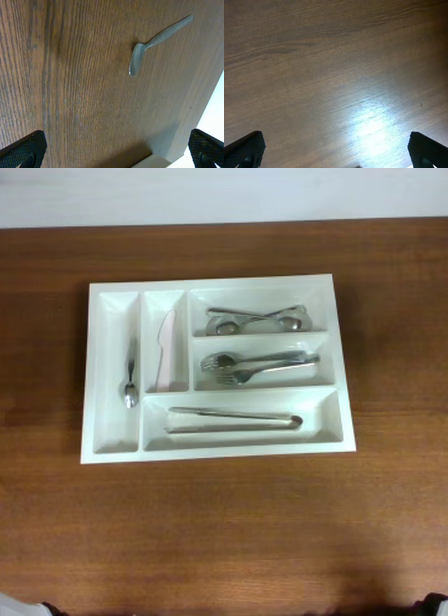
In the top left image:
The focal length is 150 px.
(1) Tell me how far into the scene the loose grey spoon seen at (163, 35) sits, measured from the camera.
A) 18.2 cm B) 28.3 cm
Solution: A
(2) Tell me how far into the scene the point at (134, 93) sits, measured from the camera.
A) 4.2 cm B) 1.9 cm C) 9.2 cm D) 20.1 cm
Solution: D
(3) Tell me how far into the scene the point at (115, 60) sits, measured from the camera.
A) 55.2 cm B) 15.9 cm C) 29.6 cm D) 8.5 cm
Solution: B
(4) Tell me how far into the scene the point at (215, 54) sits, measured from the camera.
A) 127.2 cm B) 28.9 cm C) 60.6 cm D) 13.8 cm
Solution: B
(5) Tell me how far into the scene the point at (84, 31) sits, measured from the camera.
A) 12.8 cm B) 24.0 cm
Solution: A
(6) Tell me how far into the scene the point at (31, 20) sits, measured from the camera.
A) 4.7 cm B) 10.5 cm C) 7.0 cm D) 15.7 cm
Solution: B
